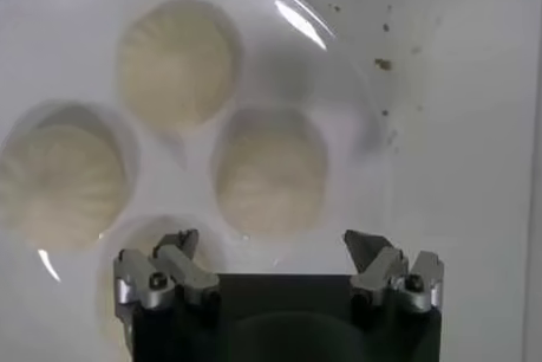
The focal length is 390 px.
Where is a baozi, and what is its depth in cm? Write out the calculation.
Pixel: (177, 63)
Opposite edges: (132, 110), (225, 18)
Span in the image = √((225 − 132)² + (110 − 18)²) = 131 px
Actual span ≈ 9.4 cm
Depth = focal length × actual span / span in the image = 390 × 9.4 / 131 = 28.0 cm
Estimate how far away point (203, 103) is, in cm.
28.1
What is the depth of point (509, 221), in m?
0.332
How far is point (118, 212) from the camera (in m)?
0.274
